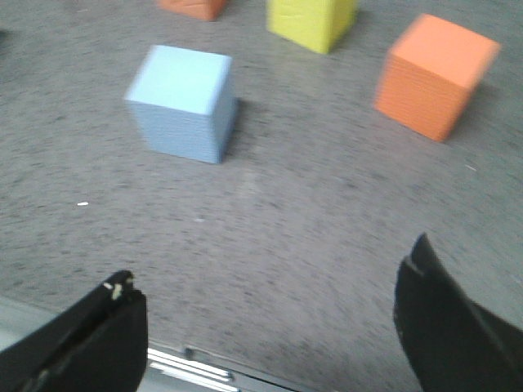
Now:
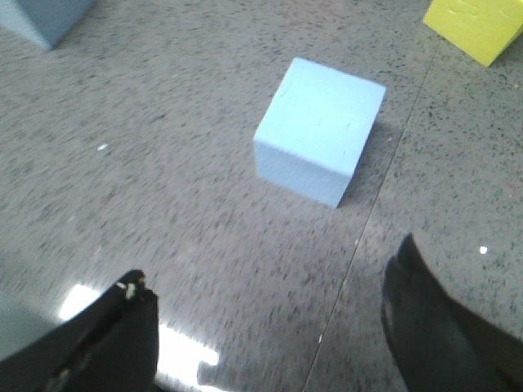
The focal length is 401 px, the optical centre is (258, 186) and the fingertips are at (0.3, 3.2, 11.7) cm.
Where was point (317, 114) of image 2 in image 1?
[179, 78]
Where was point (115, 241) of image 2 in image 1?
[24, 214]
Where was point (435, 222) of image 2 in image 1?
[298, 163]
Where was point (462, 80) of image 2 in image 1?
[306, 65]
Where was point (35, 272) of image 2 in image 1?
out of view
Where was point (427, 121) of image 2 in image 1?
[283, 95]
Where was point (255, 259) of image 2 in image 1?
[152, 211]
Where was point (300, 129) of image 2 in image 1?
[166, 90]
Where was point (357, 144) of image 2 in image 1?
[211, 94]
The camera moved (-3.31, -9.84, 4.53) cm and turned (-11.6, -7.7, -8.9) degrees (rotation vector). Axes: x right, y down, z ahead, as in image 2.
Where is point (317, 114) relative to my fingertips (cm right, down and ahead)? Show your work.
Match in image 1: (179, 78)
Lens distortion: small
With the camera's turn undone = (179, 78) rotated by (11.6, 7.7, 8.9) degrees = (255, -21)
Disparity in y = -21 - 114 = -135 px
Pixels from centre = -21 - 186 = -207 px
Depth = (focal length × move down - pixels from centre × move ahead) / disparity = (401 × (-9.84) - (-207) × 4.53) / (-135) = (-3945.84 - (-937.71)) / (-135) = -3008.13 / (-135) = 22.3 cm
Right of the camera = (x - centre x) × depth / focal length = (317 - 258) × 22.3 / 401 = 3.3 cm
Down from the camera = (y - centre y) × depth / focal length = (114 - 186) × 22.3 / 401 = -4.0 cm
Offset = (right, down, depth) - fingertips = (3.3, -4.0, 22.3) - (0.3, 3.2, 11.7) = (3.0, -7.2, 10.6) cm
If I closed now, would that point be between the fingertips? no
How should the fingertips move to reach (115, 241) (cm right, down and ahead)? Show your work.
Match in image 1: (24, 214)
Lens distortion: small
With the camera's turn undone = (24, 214) rotated by (11.6, 7.7, 8.9) degrees = (93, 103)
Disparity in y = 103 - 241 = -138 px
Pixels from centre = 103 - 186 = -83 px
Depth = (focal length × move down - pixels from centre × move ahead) / disparity = (401 × (-9.84) - (-83) × 4.53) / (-138) = (-3945.84 - (-375.99)) / (-138) = -3569.85 / (-138) = 25.9 cm
Right of the camera = (x - centre x) × depth / focal length = (115 - 258) × 25.9 / 401 = -9.2 cm
Down from the camera = (y - centre y) × depth / focal length = (241 - 186) × 25.9 / 401 = 3.6 cm
Offset = (right, down, depth) - fingertips = (-9.2, 3.6, 25.9) - (0.3, 3.2, 11.7) = (-9.5, 0.4, 14.2) cm
If I closed now, would that point be between the fingertips? no
